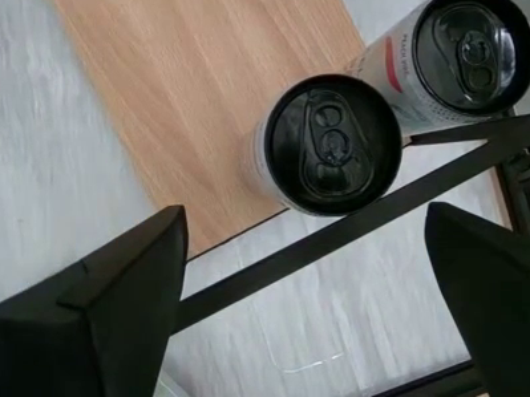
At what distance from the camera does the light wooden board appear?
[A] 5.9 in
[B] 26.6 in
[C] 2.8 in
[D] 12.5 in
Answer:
D
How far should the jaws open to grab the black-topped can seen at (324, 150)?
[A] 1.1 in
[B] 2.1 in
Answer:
B
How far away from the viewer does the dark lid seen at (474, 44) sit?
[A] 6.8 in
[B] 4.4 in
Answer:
A
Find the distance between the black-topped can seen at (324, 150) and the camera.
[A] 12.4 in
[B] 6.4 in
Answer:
B
